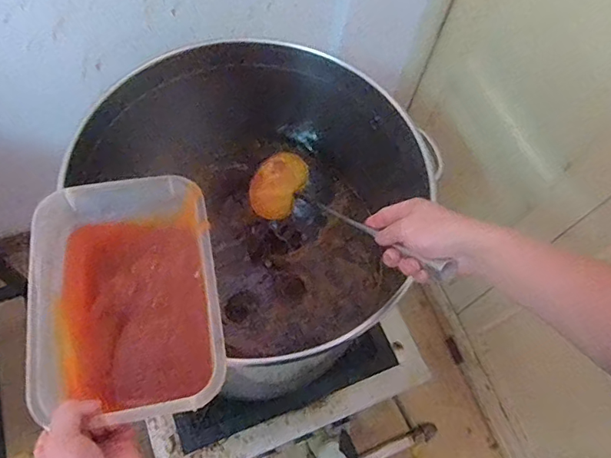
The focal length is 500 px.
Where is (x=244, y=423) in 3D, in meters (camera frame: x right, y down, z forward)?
(-0.117, 0.374, 0.958)

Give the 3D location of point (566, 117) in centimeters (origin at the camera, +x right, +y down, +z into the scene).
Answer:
(43.8, -18.6, 85.2)

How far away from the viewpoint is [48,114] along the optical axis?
991 millimetres

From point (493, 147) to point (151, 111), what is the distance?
0.698m

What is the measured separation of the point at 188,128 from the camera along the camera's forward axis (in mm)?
912

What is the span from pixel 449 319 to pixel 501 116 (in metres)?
0.593

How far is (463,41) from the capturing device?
3.398 ft

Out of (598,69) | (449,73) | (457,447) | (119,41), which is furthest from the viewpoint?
(457,447)

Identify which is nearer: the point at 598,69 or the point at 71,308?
the point at 71,308

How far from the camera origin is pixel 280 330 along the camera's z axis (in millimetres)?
855

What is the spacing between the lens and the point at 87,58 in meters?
0.958

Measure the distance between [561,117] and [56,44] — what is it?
35.76 inches

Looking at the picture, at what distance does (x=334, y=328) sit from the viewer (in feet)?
2.843

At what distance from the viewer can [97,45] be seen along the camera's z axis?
94.9cm

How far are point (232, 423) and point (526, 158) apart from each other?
2.507 ft

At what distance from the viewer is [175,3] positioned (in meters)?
0.927

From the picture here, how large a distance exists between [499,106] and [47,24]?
34.01 inches

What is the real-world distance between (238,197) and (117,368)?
49.0cm

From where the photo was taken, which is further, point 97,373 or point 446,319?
point 446,319

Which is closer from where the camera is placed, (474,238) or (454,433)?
(474,238)

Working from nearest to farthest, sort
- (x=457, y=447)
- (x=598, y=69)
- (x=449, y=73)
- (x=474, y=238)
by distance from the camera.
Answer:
(x=474, y=238)
(x=598, y=69)
(x=449, y=73)
(x=457, y=447)

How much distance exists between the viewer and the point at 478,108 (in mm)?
1076

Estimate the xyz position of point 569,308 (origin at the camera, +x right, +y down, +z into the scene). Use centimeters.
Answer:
(22.1, 6.7, 42.6)
